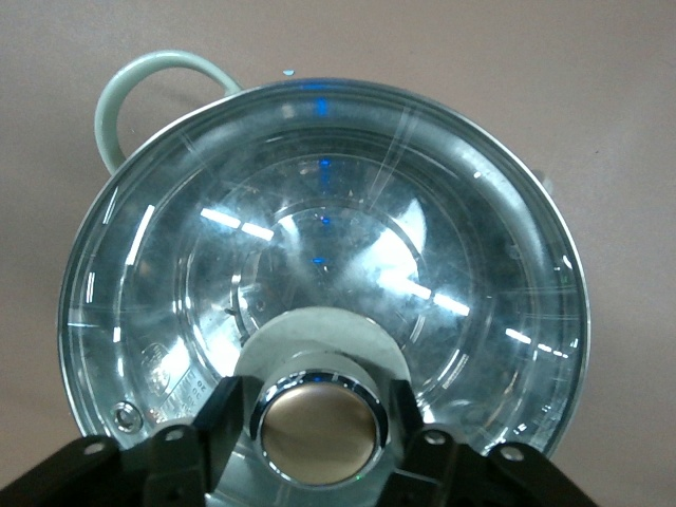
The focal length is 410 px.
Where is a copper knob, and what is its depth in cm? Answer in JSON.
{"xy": [320, 429], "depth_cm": 13.1}
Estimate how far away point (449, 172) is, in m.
0.193
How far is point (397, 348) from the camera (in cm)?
15.8
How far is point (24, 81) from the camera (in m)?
0.288
